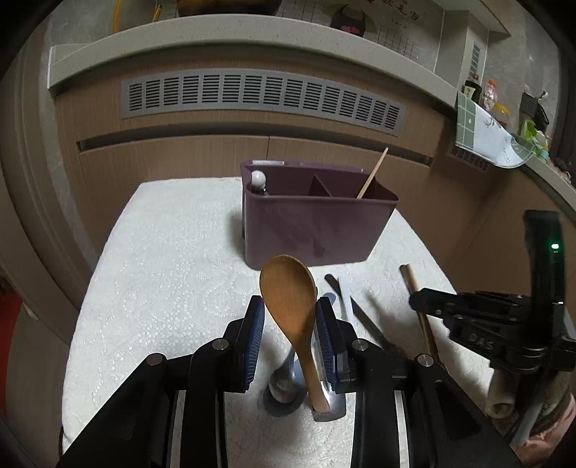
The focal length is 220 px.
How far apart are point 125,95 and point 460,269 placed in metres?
1.25

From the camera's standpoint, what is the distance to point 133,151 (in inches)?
13.46

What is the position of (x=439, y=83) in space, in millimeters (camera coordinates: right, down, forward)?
(340, -361, 312)

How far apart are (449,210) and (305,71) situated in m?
0.65

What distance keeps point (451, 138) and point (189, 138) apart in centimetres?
65.8

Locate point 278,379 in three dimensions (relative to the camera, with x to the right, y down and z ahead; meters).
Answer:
(-0.009, 0.117, 0.164)

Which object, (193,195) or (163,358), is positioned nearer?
(163,358)

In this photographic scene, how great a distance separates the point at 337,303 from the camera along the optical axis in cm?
25.2

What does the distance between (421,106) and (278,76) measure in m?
0.34

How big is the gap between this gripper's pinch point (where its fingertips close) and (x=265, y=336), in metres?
0.10

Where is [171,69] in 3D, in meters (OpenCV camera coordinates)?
(-0.209, -0.309, 0.260)

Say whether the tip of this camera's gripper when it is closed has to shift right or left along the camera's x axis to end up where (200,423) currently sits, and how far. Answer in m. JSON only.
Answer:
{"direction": "left", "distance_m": 0.023}

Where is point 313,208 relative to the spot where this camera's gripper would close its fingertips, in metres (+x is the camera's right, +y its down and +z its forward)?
(0.025, -0.070, 0.090)

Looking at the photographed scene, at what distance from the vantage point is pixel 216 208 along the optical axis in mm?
351

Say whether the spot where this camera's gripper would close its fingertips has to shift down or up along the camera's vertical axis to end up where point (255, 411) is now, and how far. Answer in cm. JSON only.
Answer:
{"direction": "down", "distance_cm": 11.0}

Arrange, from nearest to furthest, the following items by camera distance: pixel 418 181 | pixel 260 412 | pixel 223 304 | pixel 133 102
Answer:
pixel 260 412
pixel 223 304
pixel 133 102
pixel 418 181

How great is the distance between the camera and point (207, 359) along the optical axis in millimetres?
66

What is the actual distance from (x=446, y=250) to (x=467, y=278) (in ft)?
0.53

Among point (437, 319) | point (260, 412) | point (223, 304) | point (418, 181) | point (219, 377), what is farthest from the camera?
point (418, 181)

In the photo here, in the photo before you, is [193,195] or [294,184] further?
[193,195]

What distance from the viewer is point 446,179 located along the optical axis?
533mm

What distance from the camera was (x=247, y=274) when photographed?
0.863 ft

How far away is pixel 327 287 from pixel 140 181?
43.3 centimetres

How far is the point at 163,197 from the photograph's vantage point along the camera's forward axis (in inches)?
13.86

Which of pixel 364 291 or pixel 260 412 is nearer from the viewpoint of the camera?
pixel 260 412

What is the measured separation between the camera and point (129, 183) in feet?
1.26

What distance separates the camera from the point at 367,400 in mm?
49
